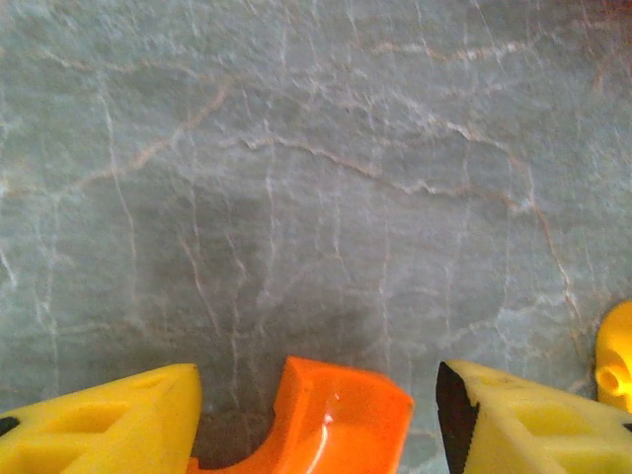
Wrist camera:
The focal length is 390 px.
depth at the grey marbled table seen at (296, 197): 11.1 cm.
the curved orange plastic arch brick seen at (341, 425) distance to camera: 10.1 cm.
range to the spot at pixel (324, 117): 11.2 cm.
camera range to the spot at pixel (175, 426): 8.1 cm.
real distance the spot at pixel (566, 133) to the curved orange plastic arch brick seen at (341, 425): 12.4 cm.
